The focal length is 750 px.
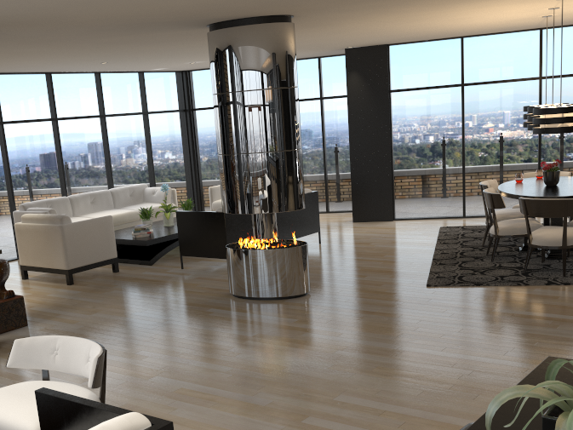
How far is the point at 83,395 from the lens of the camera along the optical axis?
3.98m

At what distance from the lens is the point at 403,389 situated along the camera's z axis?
496 centimetres

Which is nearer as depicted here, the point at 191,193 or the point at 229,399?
the point at 229,399

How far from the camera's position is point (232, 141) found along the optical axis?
751cm

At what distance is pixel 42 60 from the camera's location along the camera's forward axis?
9.62 m

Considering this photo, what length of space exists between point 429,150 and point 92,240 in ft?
18.4

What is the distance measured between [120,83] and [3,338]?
697 cm

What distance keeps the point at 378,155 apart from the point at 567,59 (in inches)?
119

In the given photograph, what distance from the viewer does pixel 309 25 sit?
837 centimetres

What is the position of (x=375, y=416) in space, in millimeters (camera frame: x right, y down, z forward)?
(543, 1232, 4534)

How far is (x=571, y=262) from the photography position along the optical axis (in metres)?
8.33

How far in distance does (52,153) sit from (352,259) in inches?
209

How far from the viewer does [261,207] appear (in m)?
7.48

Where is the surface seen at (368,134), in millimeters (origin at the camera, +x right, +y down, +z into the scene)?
(1285, -1265, 12227)

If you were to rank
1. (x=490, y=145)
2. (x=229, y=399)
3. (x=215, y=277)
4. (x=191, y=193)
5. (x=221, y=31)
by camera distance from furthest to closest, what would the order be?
(x=191, y=193)
(x=490, y=145)
(x=215, y=277)
(x=221, y=31)
(x=229, y=399)

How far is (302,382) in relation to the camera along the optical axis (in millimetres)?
5196

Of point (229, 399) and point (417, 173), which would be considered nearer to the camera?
point (229, 399)

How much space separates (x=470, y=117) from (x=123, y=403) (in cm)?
843

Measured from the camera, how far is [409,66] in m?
12.0

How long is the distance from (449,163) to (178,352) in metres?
7.19

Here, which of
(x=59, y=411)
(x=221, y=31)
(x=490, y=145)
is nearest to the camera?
(x=59, y=411)

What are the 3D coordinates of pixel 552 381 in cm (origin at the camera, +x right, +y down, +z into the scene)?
(56, 35, 160)
